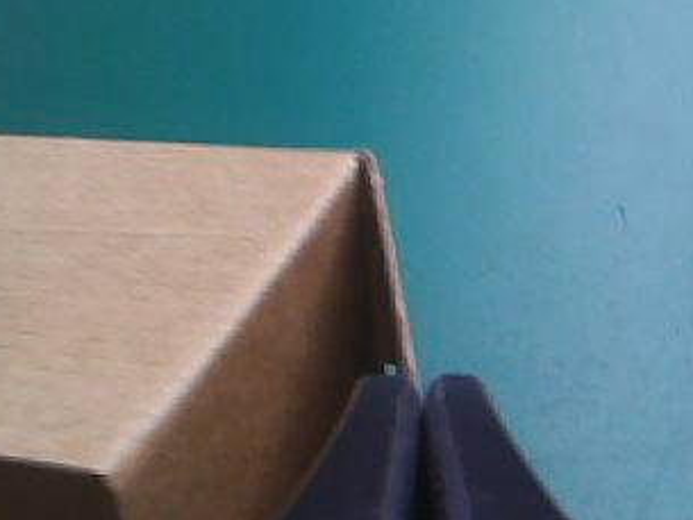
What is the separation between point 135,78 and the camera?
1.732 feet

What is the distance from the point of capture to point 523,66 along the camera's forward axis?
0.475m

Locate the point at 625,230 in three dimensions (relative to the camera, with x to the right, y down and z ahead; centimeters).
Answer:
(10.4, -1.1, 41.4)

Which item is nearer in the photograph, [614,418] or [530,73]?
[614,418]

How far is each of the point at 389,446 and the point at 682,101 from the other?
1.230 ft

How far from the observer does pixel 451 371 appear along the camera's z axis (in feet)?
1.311

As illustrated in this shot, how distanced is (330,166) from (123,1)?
1.300ft

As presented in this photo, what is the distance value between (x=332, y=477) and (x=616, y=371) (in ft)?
0.992

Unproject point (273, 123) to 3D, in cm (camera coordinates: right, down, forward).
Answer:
(-3.2, -6.0, 49.0)

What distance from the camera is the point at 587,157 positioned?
0.439 metres

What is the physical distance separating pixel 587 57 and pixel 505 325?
0.136m

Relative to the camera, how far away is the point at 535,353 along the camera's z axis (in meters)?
0.395

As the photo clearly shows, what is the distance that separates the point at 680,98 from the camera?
1.459ft

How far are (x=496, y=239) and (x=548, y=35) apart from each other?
11.0 centimetres

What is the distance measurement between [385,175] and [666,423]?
0.505 feet

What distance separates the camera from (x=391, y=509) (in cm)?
9.2

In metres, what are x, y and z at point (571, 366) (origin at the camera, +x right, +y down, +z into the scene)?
(0.078, 0.037, 0.388)

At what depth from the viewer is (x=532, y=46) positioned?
1.576 feet

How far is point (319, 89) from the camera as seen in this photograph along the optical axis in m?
0.495
